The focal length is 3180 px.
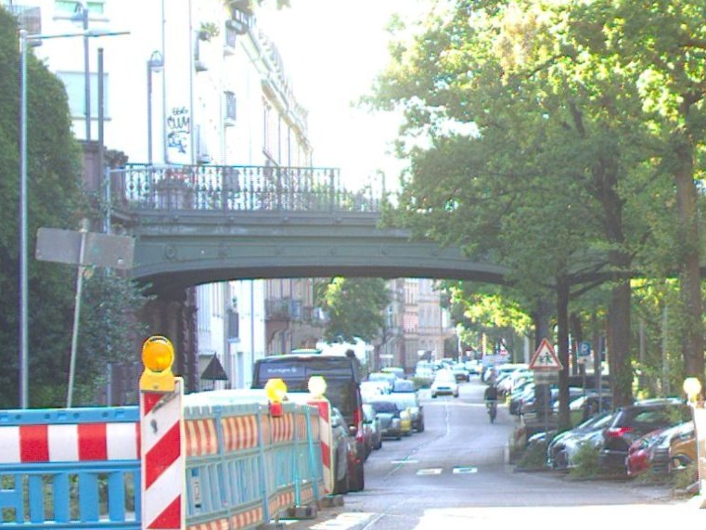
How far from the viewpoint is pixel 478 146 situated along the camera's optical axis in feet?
193

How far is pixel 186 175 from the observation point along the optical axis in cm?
7883

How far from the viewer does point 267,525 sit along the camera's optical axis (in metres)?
24.1

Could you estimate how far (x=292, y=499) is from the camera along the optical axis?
84.9ft

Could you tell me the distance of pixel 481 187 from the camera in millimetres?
66675

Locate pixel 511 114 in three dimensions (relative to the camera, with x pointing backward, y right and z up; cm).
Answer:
(-5259, 262, 247)

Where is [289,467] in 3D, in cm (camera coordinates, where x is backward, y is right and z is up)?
(-2591, -51, -164)

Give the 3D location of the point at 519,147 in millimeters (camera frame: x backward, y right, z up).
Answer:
(-59729, 3120, 2208)

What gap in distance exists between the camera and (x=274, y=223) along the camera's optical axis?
80128 millimetres

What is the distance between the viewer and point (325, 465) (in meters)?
30.2

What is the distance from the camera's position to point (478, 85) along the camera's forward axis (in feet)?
197

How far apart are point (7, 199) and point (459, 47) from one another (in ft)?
26.7

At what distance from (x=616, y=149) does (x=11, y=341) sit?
11238mm

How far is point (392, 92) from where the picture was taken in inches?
2012
